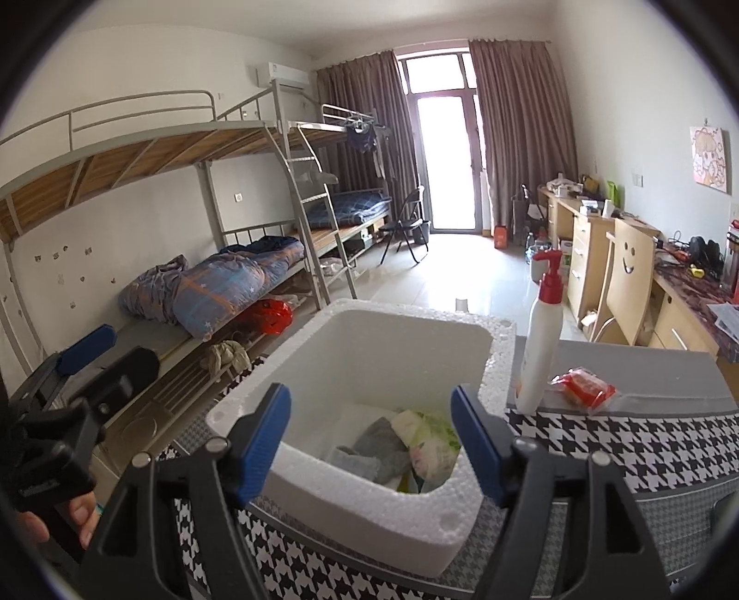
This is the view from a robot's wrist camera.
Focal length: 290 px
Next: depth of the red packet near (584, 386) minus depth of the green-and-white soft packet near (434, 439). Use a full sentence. The distance from the camera to the red packet near (584, 386) exceeds that to the green-and-white soft packet near (434, 439) by 2.7 inches.
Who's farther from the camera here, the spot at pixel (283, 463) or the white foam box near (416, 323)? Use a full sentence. Depth comparison of the spot at pixel (283, 463) and the white foam box near (416, 323): the farther is the white foam box near (416, 323).
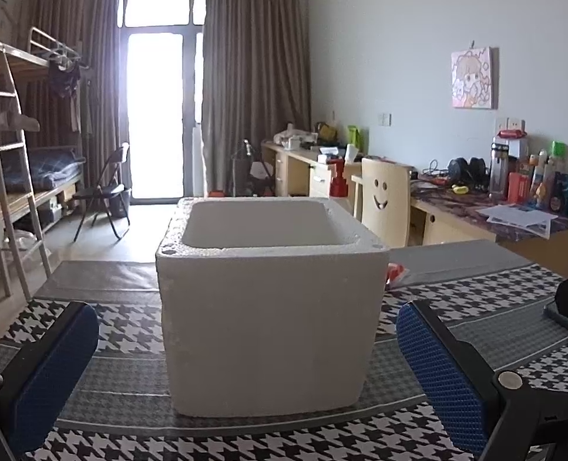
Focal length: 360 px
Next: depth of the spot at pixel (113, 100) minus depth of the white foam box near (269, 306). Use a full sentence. The distance from the camera to the spot at pixel (113, 100) exceeds that to the white foam box near (269, 306) by 120.3 inches.
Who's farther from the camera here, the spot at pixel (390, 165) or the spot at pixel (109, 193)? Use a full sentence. Depth comparison of the spot at pixel (390, 165) and the spot at pixel (109, 193): the farther is the spot at pixel (109, 193).
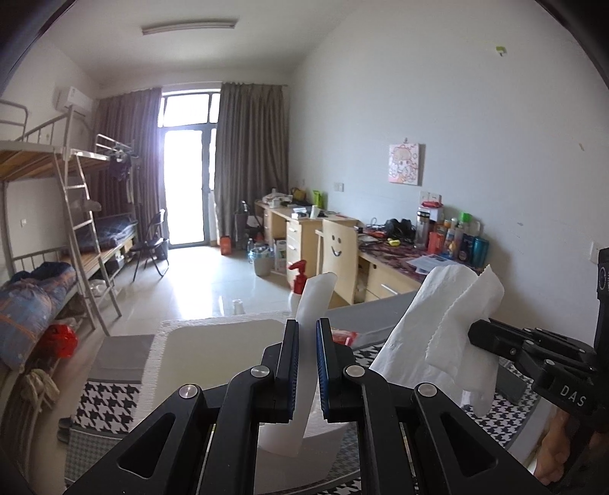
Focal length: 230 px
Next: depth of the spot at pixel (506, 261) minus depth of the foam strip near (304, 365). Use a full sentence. The distance from the camera to the spot at pixel (506, 261) exceeds that to the foam strip near (304, 365) by 30.0 inches.
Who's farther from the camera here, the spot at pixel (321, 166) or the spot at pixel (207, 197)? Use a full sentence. Depth comparison of the spot at pixel (321, 166) and the spot at pixel (207, 197): the farther is the spot at pixel (207, 197).
